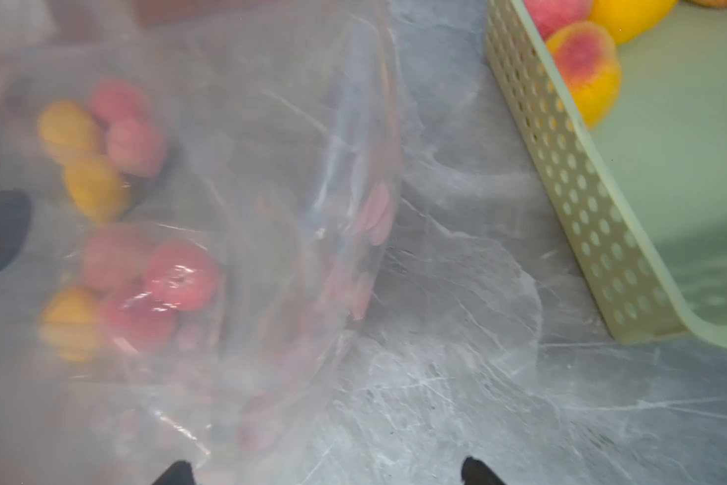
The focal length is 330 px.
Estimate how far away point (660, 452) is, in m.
0.200
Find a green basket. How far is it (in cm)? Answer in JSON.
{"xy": [681, 188], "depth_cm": 23.2}
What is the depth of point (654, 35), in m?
0.265
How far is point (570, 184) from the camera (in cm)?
21.7
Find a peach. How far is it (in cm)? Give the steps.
Position in the image: (582, 46)
Edge pixels: (571, 25), (612, 106)
Size in pixels = √((612 − 571)² + (106 − 25)²) = 91 px
Real size ≈ 5.8 cm
Depth = focal length × real size / size in pixels = 330 × 5.8 / 91 = 21.0 cm
